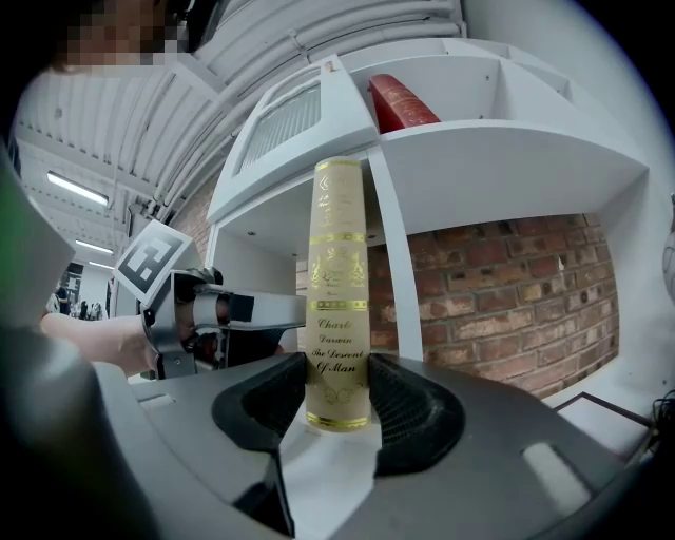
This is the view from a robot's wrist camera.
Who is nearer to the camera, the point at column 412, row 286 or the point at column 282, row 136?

the point at column 412, row 286

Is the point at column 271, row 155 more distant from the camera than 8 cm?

yes

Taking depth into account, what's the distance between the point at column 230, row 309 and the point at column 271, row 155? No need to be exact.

21 cm

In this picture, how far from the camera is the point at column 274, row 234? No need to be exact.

27 cm

